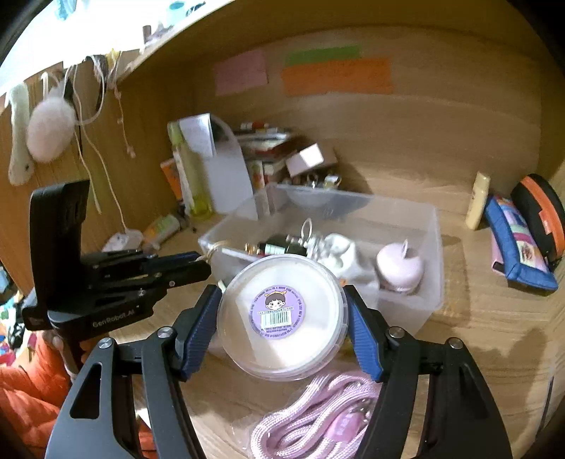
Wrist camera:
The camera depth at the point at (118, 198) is 14 inches.
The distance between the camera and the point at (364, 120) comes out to 13 inches.
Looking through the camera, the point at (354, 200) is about 11 inches away.
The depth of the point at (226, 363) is 8 inches.
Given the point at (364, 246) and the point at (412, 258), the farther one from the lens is the point at (364, 246).
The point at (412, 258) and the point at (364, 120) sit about 10 inches from each other.
